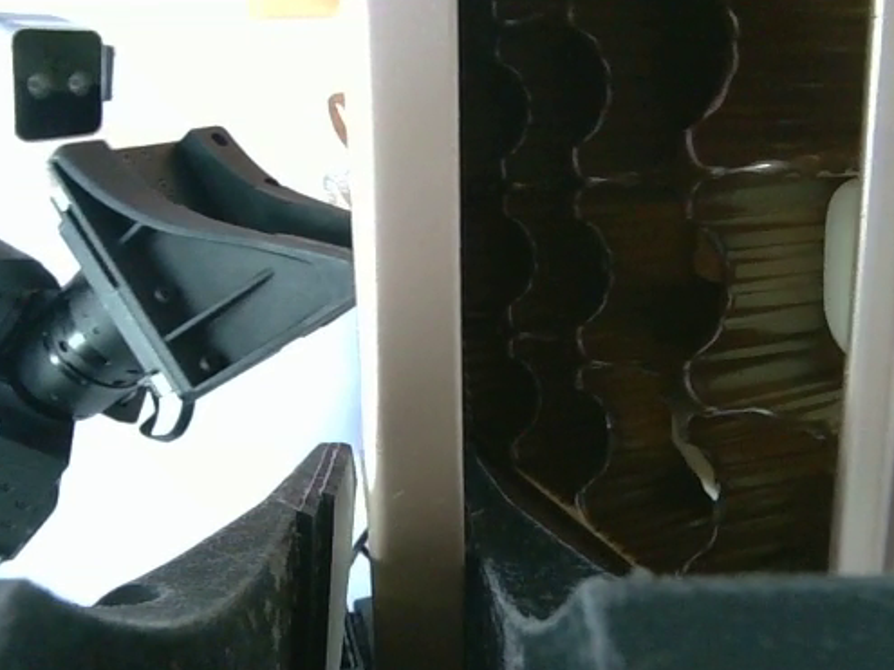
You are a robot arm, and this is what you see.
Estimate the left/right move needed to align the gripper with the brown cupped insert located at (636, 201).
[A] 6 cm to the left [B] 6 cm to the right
B
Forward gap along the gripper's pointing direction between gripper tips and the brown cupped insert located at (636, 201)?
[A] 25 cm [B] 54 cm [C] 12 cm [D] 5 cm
D
